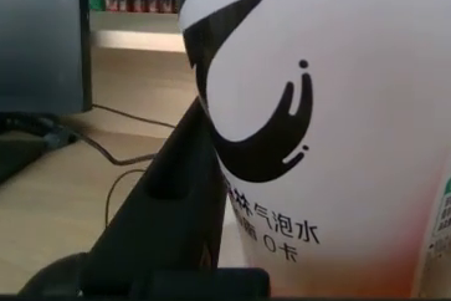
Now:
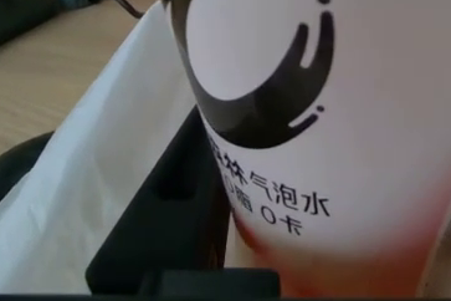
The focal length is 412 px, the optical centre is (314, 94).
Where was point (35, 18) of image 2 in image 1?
[26, 160]
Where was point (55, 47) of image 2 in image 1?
[45, 186]
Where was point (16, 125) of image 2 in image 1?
[24, 253]
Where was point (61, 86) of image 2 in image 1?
[55, 219]
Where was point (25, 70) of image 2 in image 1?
[23, 207]
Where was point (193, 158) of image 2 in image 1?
on the gripper
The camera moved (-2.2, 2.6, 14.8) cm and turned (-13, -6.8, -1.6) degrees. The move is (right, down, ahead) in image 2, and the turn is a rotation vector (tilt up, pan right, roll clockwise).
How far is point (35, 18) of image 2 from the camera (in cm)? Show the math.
Match in image 1: (26, 160)
Lens distortion: small
Without the rotation = (26, 160) rotated by (13, 6.8, 1.6) degrees = (95, 58)
Disparity in x = 95 - 35 = 60 px
Pixels from centre = 95 - 314 = -219 px
Depth = (focal length * move right - pixels from centre * move ahead) / disparity = (412 * (-2.2) - (-219) * 14.8) / 60 = (-906.4 - (-3241.2)) / 60 = 2334.8 / 60 = 38.9 cm
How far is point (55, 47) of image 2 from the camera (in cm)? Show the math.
Match in image 1: (45, 186)
Lens distortion: small
Without the rotation = (45, 186) rotated by (13, 6.8, 1.6) degrees = (114, 82)
Disparity in x = 114 - 55 = 59 px
Pixels from centre = 114 - 314 = -200 px
Depth = (focal length * move right - pixels from centre * move ahead) / disparity = (412 * (-2.2) - (-200) * 14.8) / 59 = (-906.4 - (-2960)) / 59 = 2053.6 / 59 = 34.8 cm
